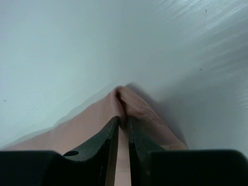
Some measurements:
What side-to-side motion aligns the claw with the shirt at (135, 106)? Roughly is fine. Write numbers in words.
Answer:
right one centimetre
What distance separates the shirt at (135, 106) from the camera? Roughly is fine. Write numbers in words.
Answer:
fifteen centimetres
